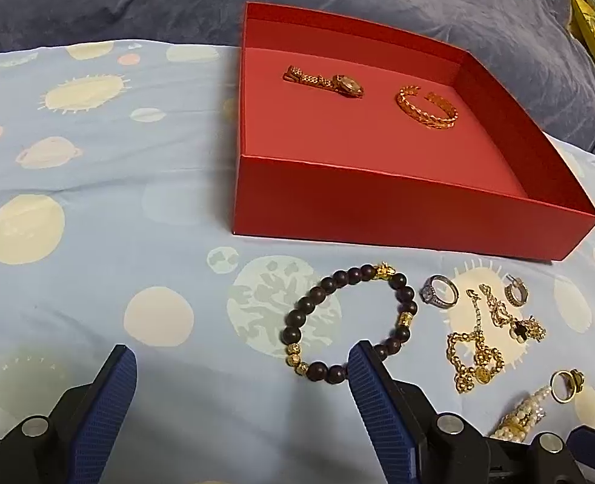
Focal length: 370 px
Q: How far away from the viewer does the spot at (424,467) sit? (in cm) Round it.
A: 7
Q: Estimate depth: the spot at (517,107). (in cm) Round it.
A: 28
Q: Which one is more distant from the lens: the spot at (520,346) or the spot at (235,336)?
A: spot at (520,346)
